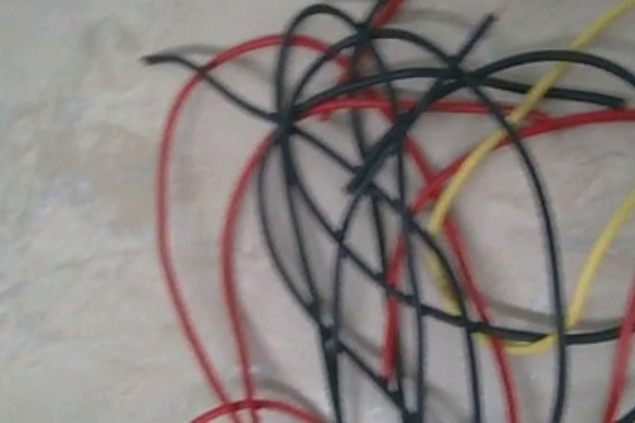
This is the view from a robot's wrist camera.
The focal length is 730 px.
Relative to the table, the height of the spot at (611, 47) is 0 millimetres.
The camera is 222 millimetres above the table.
